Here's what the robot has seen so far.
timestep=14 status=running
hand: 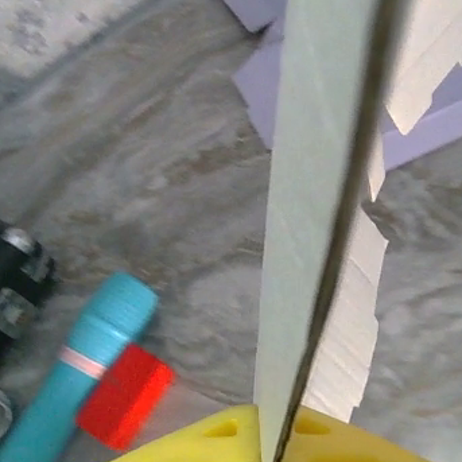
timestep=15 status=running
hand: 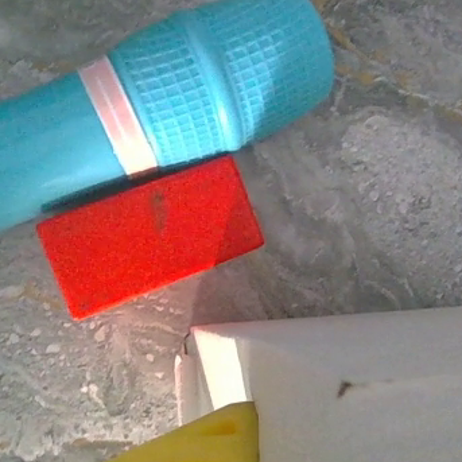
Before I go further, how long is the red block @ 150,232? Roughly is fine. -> 6 centimetres.
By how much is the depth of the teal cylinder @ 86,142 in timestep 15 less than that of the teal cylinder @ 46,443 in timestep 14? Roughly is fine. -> 19 centimetres.
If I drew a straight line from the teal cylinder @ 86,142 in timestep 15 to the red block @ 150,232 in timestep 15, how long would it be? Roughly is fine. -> 3 centimetres.
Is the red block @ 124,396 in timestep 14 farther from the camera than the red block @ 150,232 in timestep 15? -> Yes.
